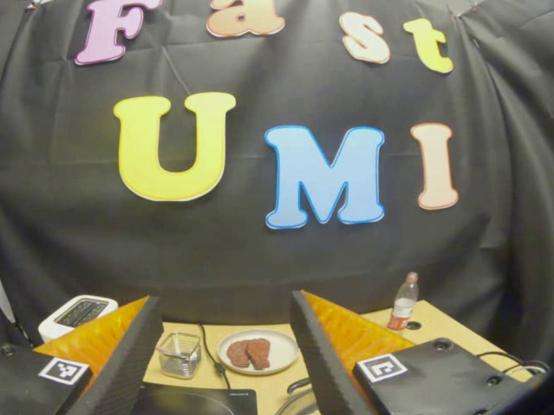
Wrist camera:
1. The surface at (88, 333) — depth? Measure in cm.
Approximately 9.0 cm
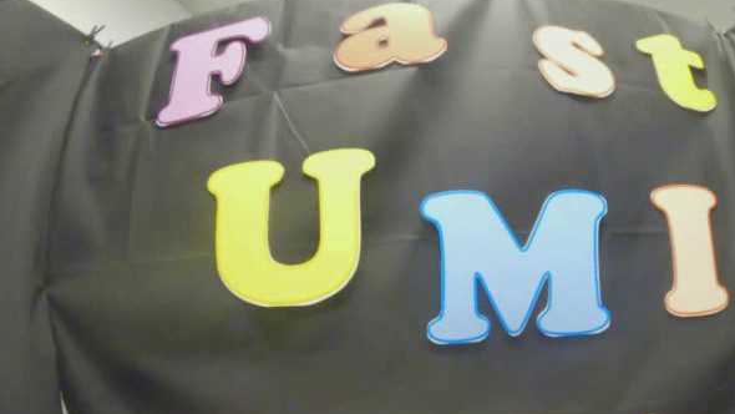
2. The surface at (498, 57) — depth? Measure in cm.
Approximately 85.5 cm
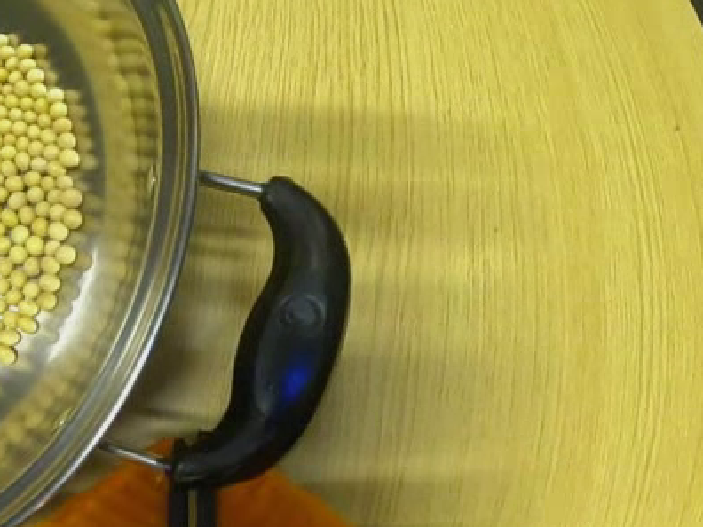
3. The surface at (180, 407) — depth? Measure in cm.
Approximately 17.2 cm
